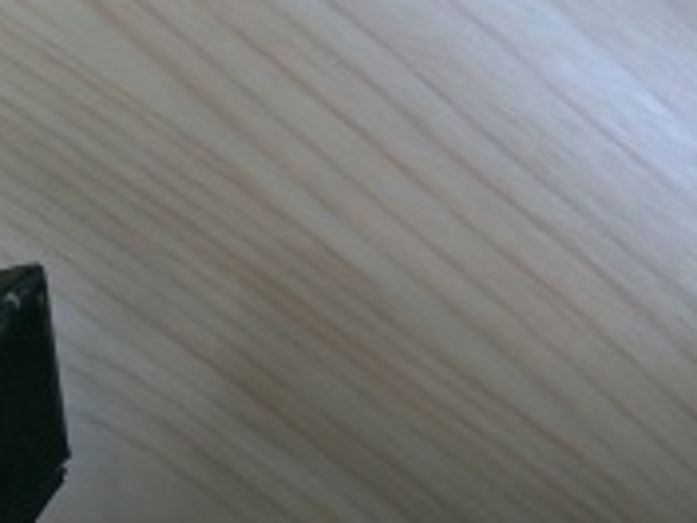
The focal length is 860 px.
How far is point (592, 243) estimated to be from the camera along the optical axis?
0.11 meters

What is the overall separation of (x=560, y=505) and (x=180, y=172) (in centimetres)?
6.8

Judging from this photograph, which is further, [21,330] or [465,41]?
[465,41]

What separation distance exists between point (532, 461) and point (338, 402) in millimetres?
27

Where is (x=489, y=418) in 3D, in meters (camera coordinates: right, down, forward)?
(0.019, 0.021, 0.113)

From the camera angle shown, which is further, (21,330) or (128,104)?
(128,104)

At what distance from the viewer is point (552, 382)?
112 millimetres

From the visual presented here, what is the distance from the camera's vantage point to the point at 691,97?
11.0cm

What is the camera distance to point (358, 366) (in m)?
0.12

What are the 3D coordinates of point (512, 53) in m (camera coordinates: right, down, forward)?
(0.022, -0.028, 0.113)

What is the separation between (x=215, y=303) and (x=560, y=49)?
0.189 feet

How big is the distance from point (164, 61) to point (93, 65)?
0.01 meters

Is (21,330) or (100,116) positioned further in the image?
(100,116)

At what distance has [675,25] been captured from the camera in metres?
0.11

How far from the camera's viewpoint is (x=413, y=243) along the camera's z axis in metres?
0.12

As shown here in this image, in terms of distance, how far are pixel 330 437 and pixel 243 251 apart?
0.091 feet

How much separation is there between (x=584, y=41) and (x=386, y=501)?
67 mm

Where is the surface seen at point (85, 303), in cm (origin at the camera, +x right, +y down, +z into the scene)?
(-3.6, 0.6, 12.1)

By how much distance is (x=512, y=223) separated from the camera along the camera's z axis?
0.371 feet

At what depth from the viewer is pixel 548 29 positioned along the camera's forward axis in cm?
11.3

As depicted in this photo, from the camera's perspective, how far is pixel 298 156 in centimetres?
11.7
